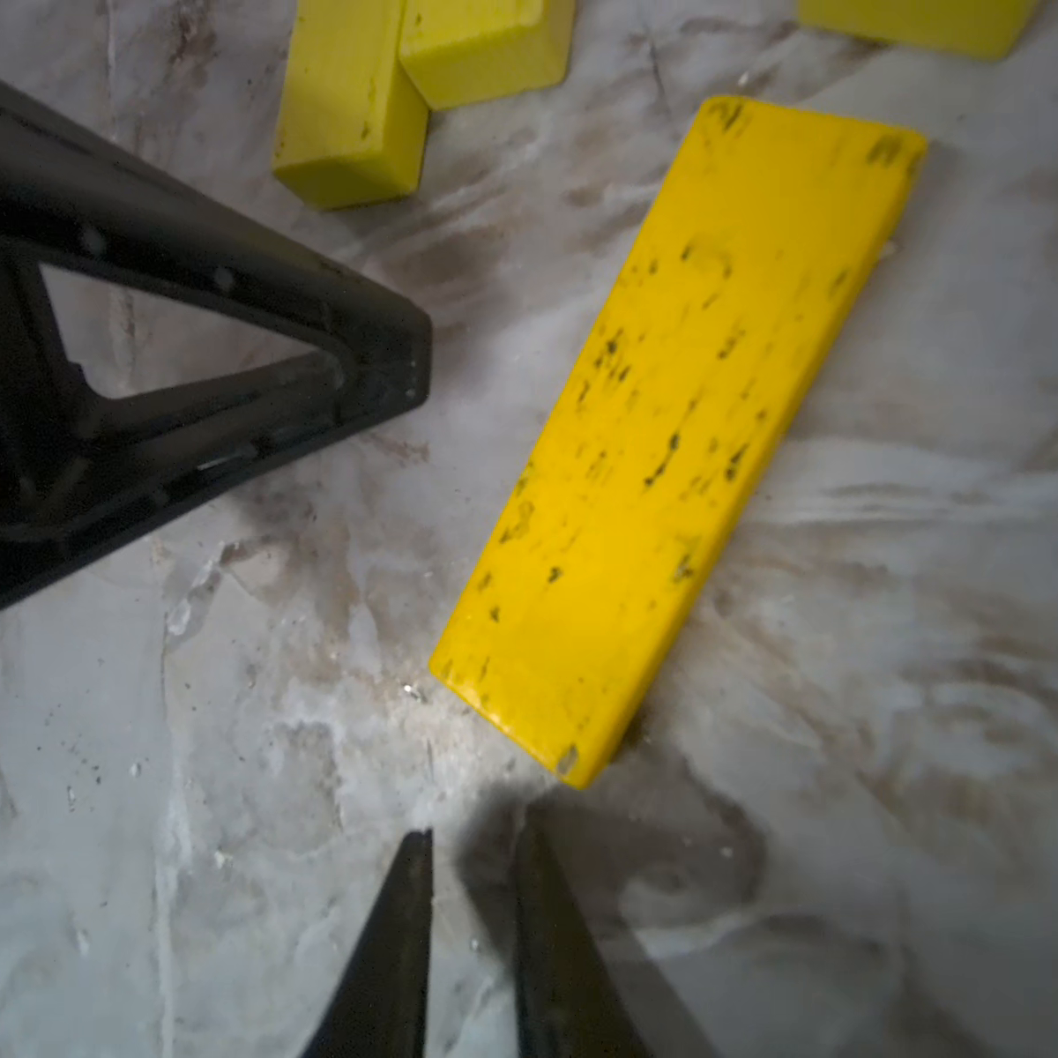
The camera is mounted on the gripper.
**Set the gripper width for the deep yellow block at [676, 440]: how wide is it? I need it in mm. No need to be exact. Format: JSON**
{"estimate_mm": 30}

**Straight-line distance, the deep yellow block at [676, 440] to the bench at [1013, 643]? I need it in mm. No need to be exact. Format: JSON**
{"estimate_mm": 48}

